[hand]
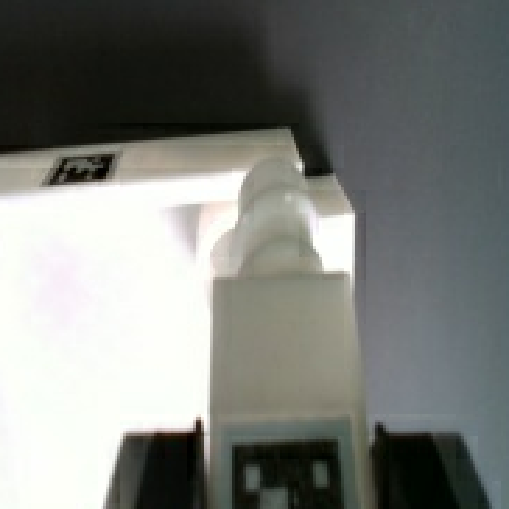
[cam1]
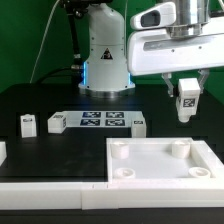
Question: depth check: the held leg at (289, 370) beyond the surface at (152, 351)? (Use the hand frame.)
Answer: no

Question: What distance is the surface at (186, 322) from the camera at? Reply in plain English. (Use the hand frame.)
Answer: Looks like 20.0 cm.

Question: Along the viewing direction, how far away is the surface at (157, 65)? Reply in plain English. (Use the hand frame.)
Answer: It's about 17.7 cm away.

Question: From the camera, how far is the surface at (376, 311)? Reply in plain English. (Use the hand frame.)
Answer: 21.1 cm.

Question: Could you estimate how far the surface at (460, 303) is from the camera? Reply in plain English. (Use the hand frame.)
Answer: It's roughly 21.5 cm from the lens.

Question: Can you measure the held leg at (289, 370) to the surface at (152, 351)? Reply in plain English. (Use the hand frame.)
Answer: Close to 13.5 cm.

